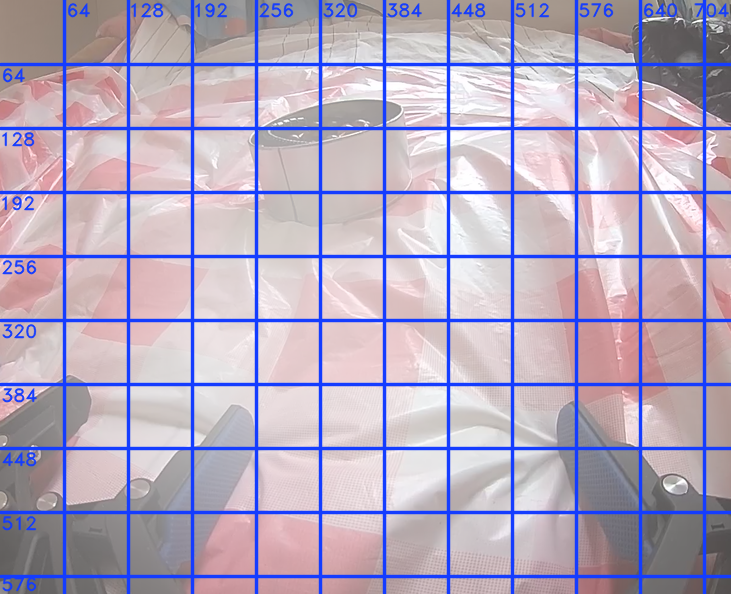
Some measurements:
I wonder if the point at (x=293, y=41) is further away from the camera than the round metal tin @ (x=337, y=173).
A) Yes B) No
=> A
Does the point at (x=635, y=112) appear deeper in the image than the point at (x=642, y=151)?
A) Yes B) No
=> A
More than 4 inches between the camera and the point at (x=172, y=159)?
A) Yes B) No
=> A
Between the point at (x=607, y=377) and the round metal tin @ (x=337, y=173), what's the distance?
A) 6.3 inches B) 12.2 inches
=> A
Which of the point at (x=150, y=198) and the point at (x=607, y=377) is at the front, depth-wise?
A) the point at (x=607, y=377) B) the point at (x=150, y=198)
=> A
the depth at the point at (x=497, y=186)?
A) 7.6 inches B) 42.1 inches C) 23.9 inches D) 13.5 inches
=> A
